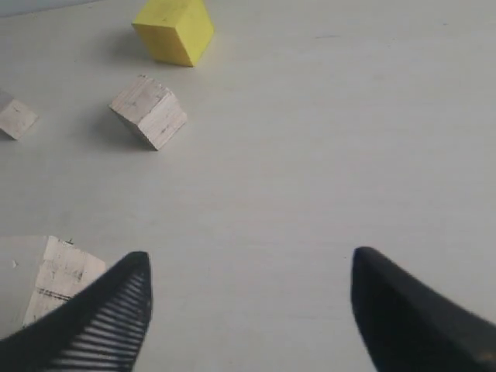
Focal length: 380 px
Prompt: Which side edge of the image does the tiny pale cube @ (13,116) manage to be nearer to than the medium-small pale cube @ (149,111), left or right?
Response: Left

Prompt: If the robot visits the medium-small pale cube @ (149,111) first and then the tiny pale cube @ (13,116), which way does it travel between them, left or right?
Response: Left

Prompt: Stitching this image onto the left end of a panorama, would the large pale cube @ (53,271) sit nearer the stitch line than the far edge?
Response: No

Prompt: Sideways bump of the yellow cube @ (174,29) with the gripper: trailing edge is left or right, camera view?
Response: Right

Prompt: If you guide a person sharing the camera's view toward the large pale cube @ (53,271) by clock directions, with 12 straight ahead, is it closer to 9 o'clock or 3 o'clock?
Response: 9 o'clock

